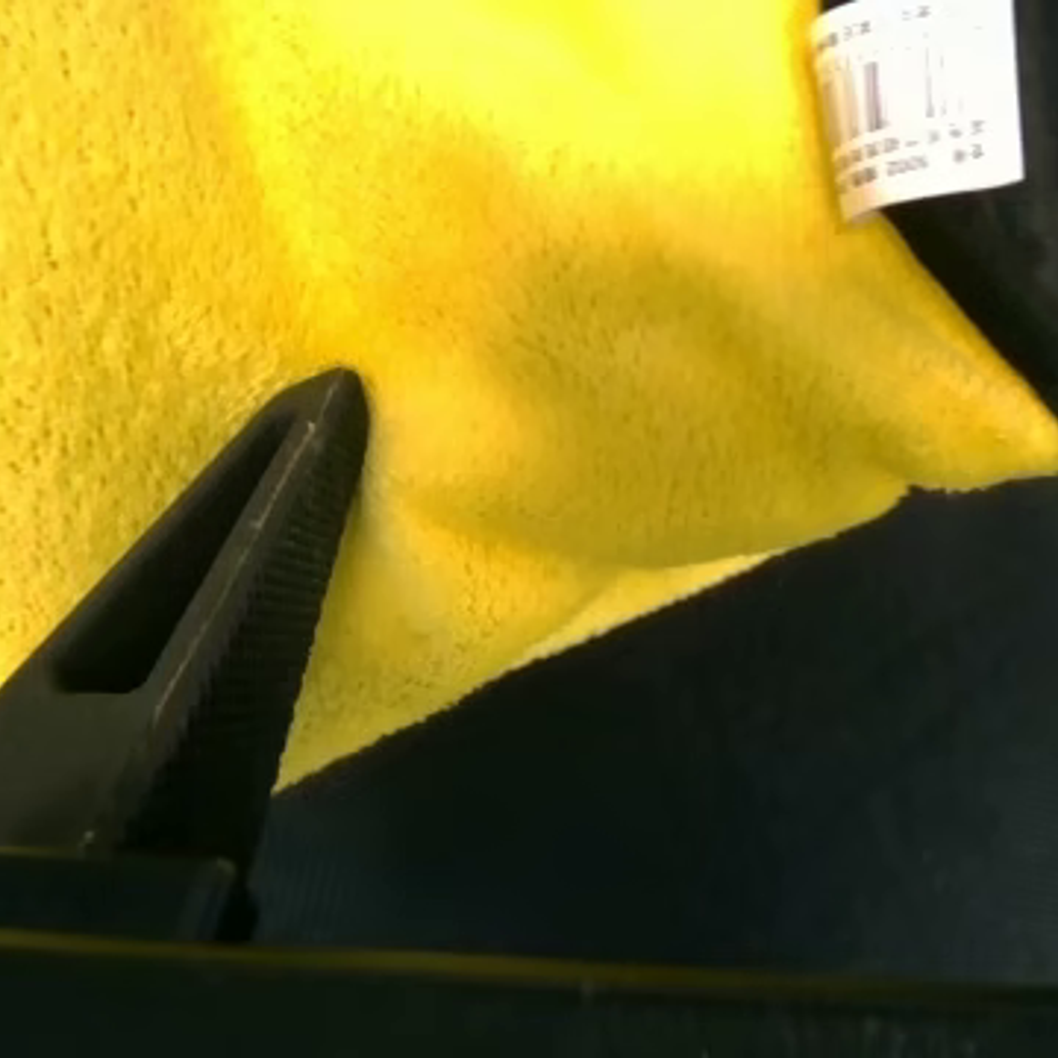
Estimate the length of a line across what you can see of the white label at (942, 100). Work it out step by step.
True size ≈ 2.1 cm
Edge pixels: (822, 113), (1021, 93)
Size in the image = √((1021 - 822)² + (113 - 93)²) = 200 px
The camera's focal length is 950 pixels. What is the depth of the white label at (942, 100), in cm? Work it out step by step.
Distance from the camera = focal length · true size / size in the image = 950 · 2.1 / 200 = 10.0 cm
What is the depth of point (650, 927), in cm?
16.7
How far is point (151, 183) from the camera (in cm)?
10.9
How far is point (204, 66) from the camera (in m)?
0.11
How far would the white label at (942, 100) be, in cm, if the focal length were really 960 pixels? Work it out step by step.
Distance from the camera = focal length · true size / size in the image = 960 · 2.1 / 200 = 10.1 cm
